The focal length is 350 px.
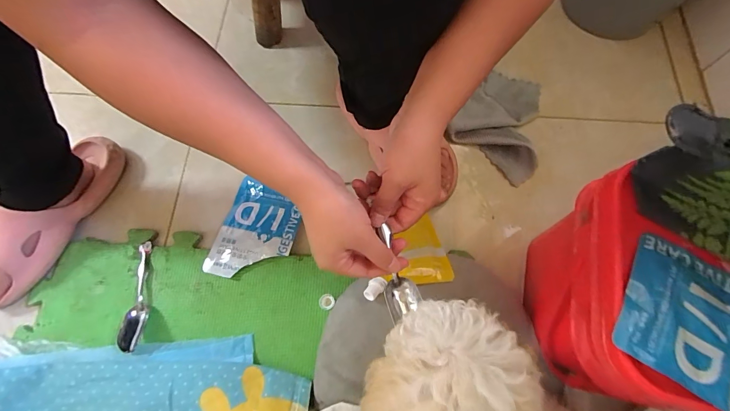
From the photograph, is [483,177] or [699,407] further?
[483,177]

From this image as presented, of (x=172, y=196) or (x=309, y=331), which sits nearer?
(x=309, y=331)

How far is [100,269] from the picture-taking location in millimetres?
475

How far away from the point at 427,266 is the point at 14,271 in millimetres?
527

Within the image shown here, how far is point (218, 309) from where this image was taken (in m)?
0.46

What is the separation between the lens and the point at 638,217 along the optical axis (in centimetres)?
30.5

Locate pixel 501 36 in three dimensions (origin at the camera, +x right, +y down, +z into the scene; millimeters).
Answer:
(113, -141, 289)

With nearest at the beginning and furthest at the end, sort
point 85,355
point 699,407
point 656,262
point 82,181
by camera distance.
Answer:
point 699,407 < point 656,262 < point 85,355 < point 82,181

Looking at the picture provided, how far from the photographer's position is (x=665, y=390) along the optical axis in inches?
9.81

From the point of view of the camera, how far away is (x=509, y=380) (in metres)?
0.22

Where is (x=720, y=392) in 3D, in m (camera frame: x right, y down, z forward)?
(0.256, 0.135, 0.251)

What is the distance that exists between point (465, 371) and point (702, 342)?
19.3 cm

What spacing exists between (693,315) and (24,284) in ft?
2.38

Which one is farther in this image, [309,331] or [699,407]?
[309,331]

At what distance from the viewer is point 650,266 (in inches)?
11.23

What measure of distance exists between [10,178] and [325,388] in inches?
17.06

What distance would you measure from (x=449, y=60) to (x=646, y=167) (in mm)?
185

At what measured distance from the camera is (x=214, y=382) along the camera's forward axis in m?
0.40

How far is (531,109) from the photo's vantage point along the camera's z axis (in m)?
0.57

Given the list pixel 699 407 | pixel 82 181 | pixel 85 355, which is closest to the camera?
pixel 699 407

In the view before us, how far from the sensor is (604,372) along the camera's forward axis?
0.28 m

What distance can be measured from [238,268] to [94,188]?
0.25m

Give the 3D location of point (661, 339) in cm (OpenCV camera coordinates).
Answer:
(22.3, 10.1, 26.1)
